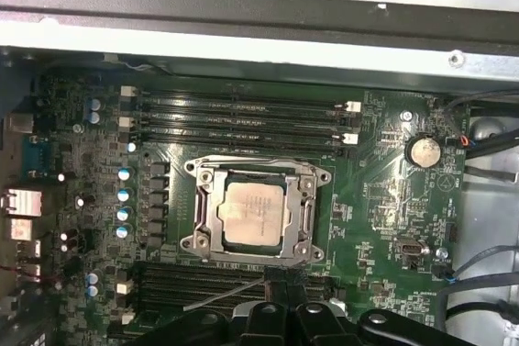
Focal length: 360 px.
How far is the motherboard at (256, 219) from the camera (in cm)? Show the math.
Physical size ≈ 30.6 cm
Edge pixels: (9, 212), (456, 225)
Size in pixels = √((456 − 9)² + (225 − 212)²) = 447 px
Depth = focal length × physical size / size in pixels = 360 × 30.6 / 447 = 24.6 cm
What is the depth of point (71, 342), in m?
0.276
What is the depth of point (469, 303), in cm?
27.0
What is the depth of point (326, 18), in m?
0.102
